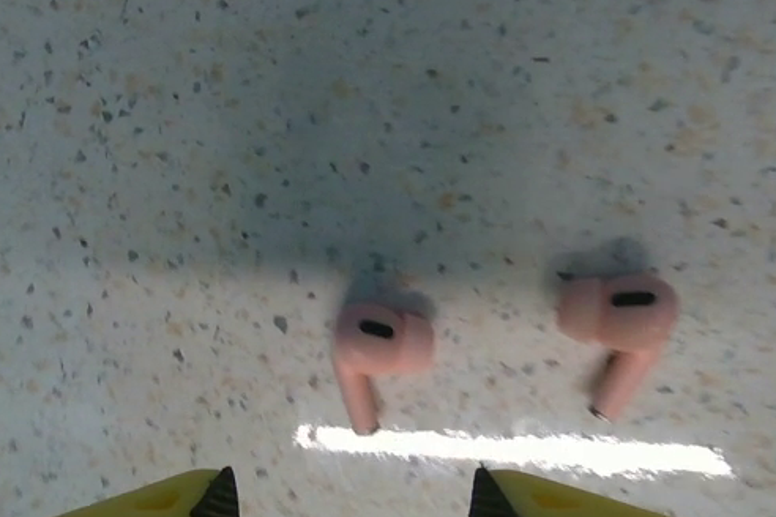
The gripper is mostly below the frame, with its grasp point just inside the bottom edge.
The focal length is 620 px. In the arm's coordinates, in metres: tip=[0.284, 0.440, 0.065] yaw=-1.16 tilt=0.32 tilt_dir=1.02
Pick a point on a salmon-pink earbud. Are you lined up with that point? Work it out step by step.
Salmon-pink earbud: at (379, 341)
Where the gripper would land: (393, 381)
Error right in the image ≈ -0.001 m
Error up in the image ≈ 0.013 m
Image right, in the arm's axes = (cos(yaw), sin(yaw)) = (cos(-1.16), sin(-1.16)) = (0.399, -0.917)
Image up, in the arm's axes = (-sin(yaw), cos(yaw)) = (0.917, 0.399)
Move = error right × image right + error up × image up = -0.001 × (0.399, -0.917) + 0.013 × (0.917, 0.399) = (0.012, 0.006) m
New position = tip + move = (0.284, 0.440) + (0.012, 0.006) = (0.296, 0.446) m
Distance to move = √(0.012² + 0.006²) = 0.013 m
Lined up (within 0.02 m)? 0.013 < 0.02, so yes
